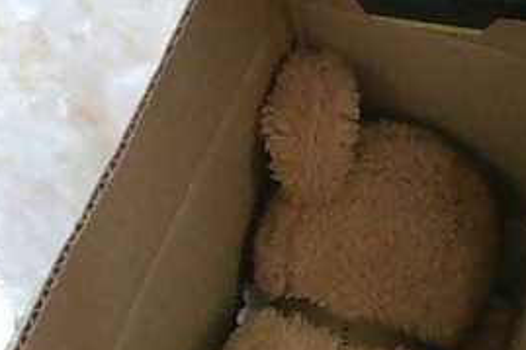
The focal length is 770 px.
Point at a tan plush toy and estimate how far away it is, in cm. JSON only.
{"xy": [376, 327], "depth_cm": 31.7}
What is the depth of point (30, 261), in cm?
45.9
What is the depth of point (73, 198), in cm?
48.7
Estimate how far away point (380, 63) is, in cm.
31.7
